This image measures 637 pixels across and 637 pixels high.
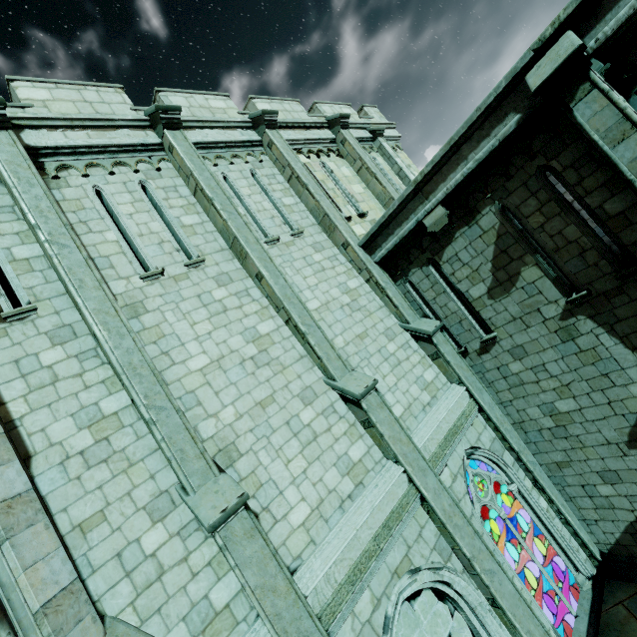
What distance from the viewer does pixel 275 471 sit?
5.69 metres

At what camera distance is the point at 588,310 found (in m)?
6.51

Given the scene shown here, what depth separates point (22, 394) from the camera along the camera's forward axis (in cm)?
476

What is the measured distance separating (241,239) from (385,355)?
4.60 meters

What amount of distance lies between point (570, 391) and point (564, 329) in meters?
1.48

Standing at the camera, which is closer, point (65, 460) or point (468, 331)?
point (65, 460)

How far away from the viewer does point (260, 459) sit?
18.7 ft

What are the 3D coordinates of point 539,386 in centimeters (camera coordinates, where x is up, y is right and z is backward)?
(-164, 532, -768)

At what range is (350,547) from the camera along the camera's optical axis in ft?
17.5

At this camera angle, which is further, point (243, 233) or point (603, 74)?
point (243, 233)

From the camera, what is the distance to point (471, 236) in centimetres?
752

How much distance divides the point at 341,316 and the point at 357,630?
5984 millimetres

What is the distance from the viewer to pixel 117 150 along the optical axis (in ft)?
24.6

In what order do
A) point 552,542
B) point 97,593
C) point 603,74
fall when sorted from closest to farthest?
point 97,593 < point 603,74 < point 552,542

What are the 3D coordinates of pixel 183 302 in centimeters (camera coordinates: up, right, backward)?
(35, -282, -665)

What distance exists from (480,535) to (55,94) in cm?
1331

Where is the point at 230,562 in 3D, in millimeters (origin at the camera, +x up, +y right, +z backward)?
(-3330, -1206, -4366)

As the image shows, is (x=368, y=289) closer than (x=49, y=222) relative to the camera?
No

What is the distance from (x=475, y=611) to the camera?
609cm

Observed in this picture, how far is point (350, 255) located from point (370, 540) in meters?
6.94

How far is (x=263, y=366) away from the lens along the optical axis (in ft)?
21.8

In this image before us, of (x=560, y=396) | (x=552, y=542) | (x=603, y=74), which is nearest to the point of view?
(x=603, y=74)

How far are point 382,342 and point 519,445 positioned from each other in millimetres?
4390
